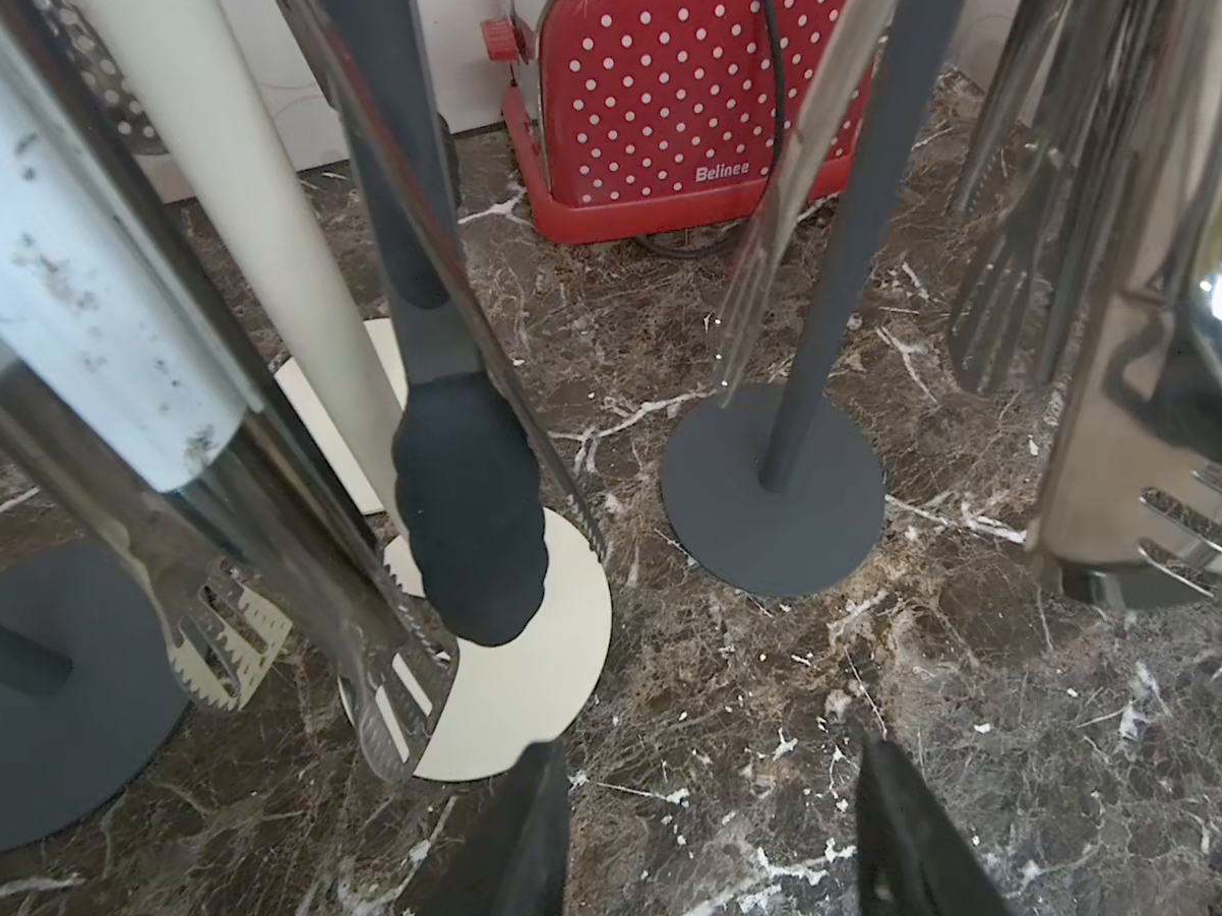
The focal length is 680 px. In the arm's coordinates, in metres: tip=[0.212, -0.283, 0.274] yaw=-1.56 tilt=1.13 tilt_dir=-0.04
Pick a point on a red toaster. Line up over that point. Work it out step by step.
Red toaster: at (631, 43)
Where the gripper would land: (647, 905)
Offset right in the picture ≈ -0.036 m
Offset up in the picture ≈ 0.396 m
Picture right, in the arm's axes = (cos(yaw), sin(yaw)) = (cos(-1.56), sin(-1.56)) = (0.011, -1.000)
Picture up, in the arm's axes = (-sin(yaw), cos(yaw)) = (1.000, 0.011)
Move = offset right × picture right + offset up × picture up = -0.036 × (0.011, -1.000) + 0.396 × (1.000, 0.011) = (0.396, 0.040) m
Target = tip + move = (0.212, -0.283) + (0.396, 0.040) = (0.608, -0.243) m
Length of the move = √(0.396² + 0.040²) = 0.398 m
Lined up before moving (within 0.02 m)? 0.398 ≥ 0.02, so no
